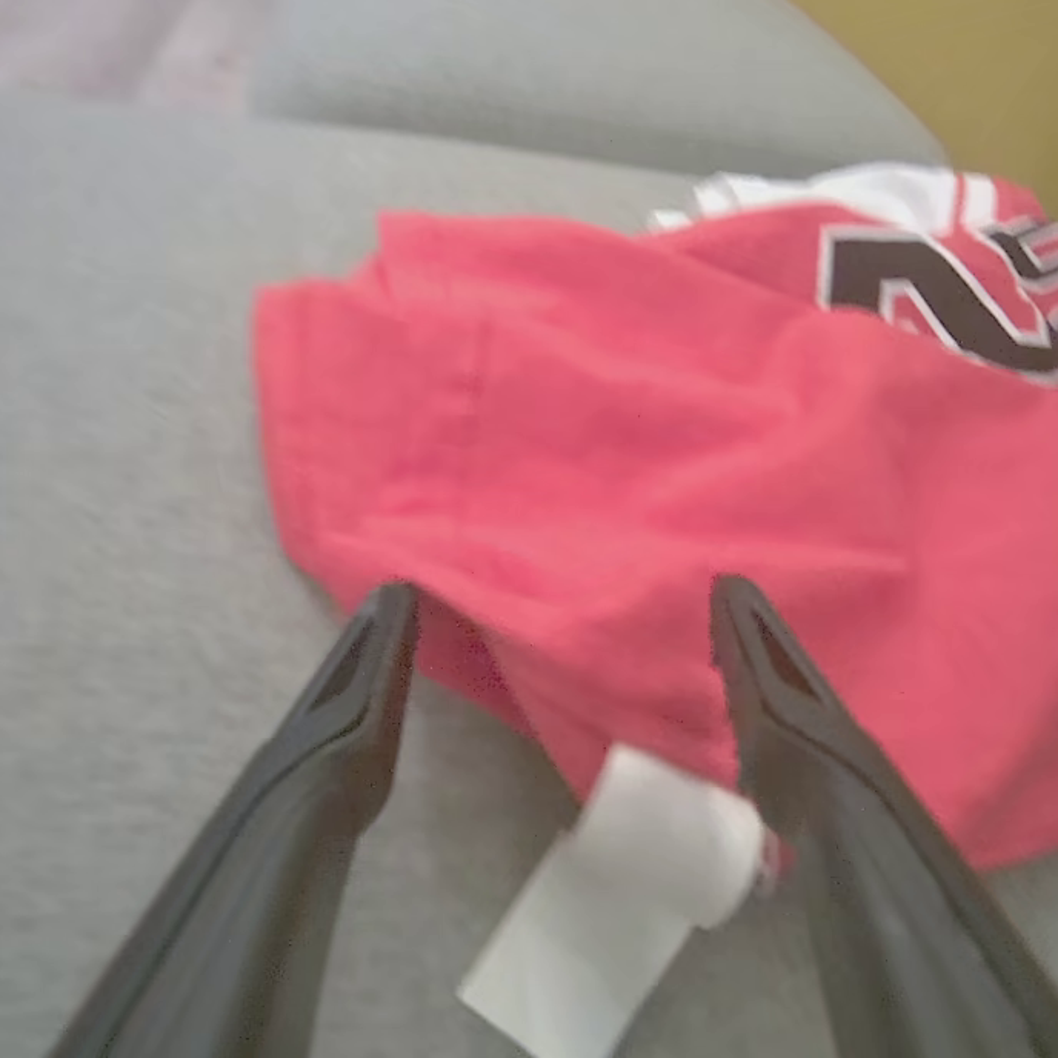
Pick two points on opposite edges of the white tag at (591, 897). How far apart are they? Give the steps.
True span: about 2.7 cm
Endpoints: (539, 864), (675, 951)
Span in the image = sqrt((675 - 539)^2 + (951 - 864)^2) = 161 px
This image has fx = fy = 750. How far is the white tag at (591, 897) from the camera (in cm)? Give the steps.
Distance = focal length * true span / span in the image = 750 * 2.7 / 161 = 12.6 cm
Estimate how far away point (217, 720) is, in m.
0.139
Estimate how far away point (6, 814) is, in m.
0.123
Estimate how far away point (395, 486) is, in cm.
15.9
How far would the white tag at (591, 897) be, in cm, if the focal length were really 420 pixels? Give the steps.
Distance = focal length * true span / span in the image = 420 * 2.7 / 161 = 7.0 cm
